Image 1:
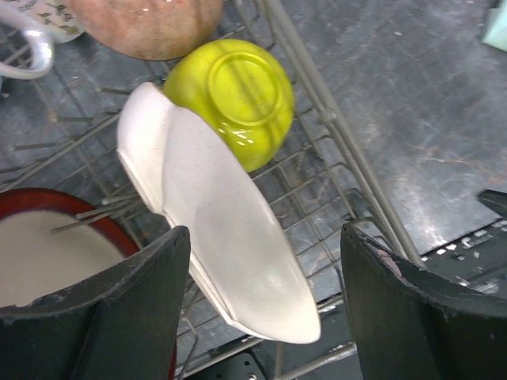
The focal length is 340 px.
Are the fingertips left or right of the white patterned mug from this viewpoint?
right

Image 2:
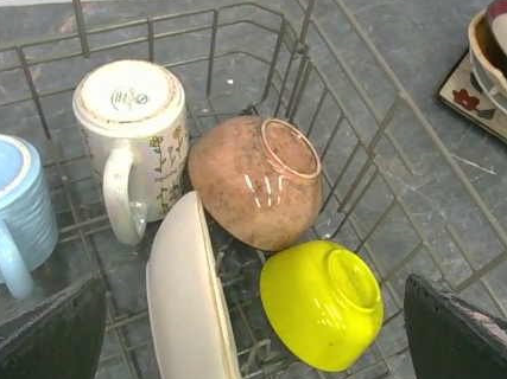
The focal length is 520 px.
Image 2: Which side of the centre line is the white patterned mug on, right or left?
left

